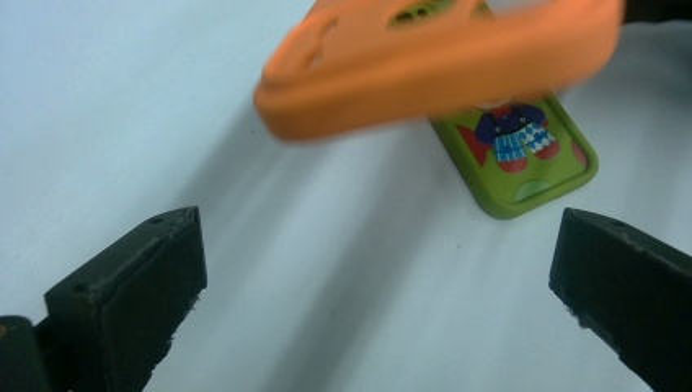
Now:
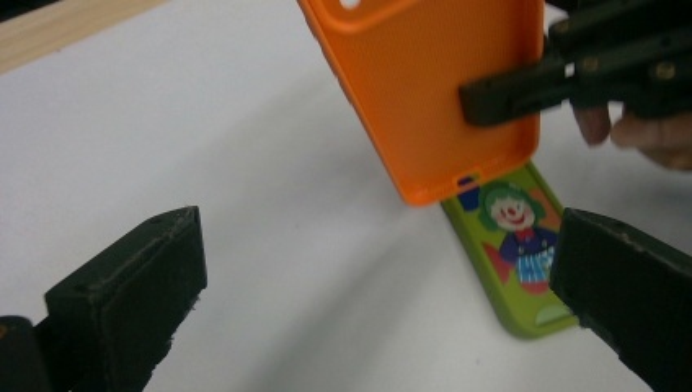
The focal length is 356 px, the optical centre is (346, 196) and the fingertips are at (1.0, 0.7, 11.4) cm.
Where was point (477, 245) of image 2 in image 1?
[451, 128]
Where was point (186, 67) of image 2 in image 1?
out of view
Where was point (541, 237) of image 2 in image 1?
[519, 115]
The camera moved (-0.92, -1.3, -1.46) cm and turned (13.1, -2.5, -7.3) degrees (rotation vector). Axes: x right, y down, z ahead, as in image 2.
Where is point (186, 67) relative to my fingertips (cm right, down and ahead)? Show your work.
Same point in image 1: out of view, so can't triangulate
Estimated depth ~ 28.3 cm
Right of the camera = (x - centre x) * depth / focal length = (186 - 346) * 28.3 / 356 = -12.7 cm
Down from the camera = (y - centre y) * depth / focal length = (67 - 196) * 28.3 / 356 = -10.3 cm
Offset = (right, down, depth) - fingertips = (-12.7, -10.3, 28.3) - (1.0, 0.7, 11.4) = (-13.7, -11.0, 16.9) cm
Would the fingertips close on that exact spot? no
